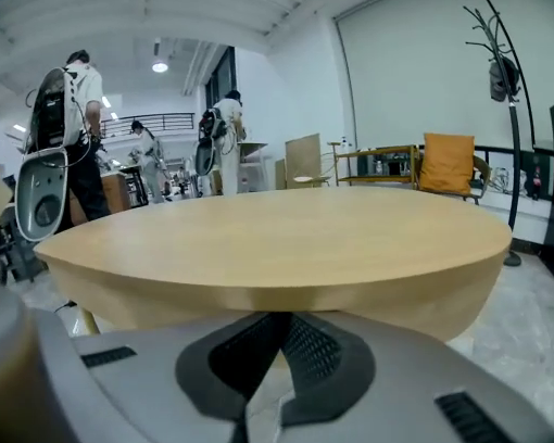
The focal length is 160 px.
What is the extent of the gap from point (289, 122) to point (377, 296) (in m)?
2.56

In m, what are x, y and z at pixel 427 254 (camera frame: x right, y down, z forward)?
(0.101, 0.023, 0.086)

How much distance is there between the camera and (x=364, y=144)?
1.62 meters

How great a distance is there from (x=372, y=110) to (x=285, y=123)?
124.0 centimetres

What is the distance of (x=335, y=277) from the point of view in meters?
0.08

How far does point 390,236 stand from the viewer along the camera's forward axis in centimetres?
11.3

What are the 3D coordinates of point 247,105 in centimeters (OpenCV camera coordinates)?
(-61.5, -234.8, 288.2)

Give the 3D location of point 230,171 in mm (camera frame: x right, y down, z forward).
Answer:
(-569, -620, 1922)

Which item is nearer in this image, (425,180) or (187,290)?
(187,290)

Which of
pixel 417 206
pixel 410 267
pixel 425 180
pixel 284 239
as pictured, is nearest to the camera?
pixel 410 267

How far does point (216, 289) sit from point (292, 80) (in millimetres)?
2711

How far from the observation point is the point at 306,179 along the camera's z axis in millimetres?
1609

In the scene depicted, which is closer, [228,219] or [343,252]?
[343,252]

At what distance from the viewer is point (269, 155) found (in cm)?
267.8

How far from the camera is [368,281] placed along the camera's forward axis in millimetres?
76

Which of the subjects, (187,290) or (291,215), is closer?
(187,290)

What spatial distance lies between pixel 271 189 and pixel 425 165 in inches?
84.46

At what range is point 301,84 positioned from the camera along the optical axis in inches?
70.27

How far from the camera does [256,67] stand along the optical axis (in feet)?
7.77

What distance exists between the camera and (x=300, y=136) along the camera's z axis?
6.778 ft

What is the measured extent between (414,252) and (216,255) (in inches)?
5.63

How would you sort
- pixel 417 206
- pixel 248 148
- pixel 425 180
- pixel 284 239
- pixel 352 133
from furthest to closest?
pixel 248 148 > pixel 352 133 > pixel 425 180 > pixel 417 206 > pixel 284 239

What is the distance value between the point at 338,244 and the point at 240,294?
0.241ft
